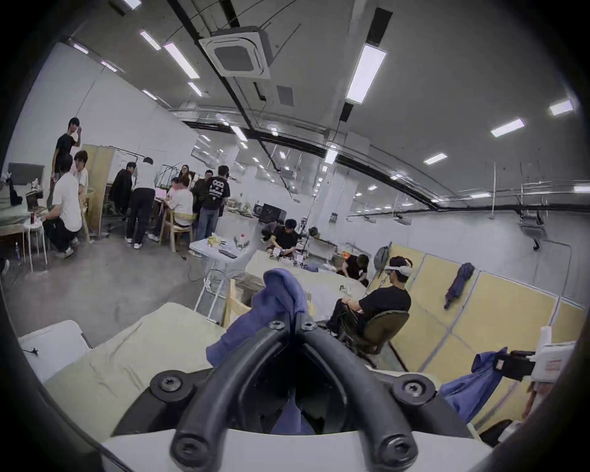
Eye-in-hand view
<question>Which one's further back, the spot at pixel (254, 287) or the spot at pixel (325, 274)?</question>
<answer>spot at pixel (325, 274)</answer>
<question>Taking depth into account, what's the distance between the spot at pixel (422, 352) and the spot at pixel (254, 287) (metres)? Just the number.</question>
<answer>2.02</answer>
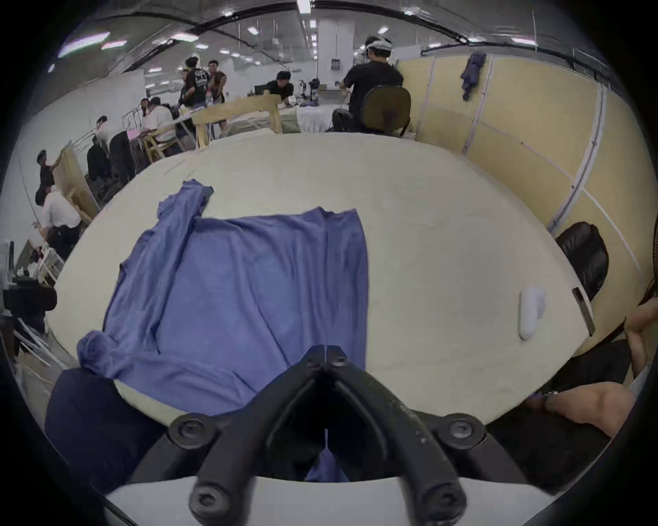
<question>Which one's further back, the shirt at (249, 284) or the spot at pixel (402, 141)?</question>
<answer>spot at pixel (402, 141)</answer>
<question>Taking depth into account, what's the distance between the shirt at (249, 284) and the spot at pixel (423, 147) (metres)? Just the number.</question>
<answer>1.06</answer>
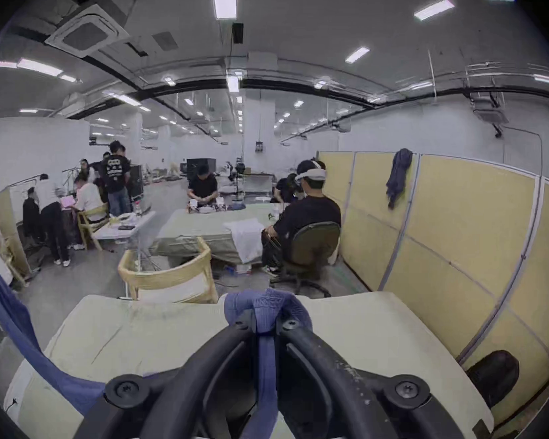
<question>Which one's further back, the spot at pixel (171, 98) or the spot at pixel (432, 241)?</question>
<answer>spot at pixel (171, 98)</answer>
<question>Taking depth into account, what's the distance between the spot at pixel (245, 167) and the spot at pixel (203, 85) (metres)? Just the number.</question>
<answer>3.00</answer>
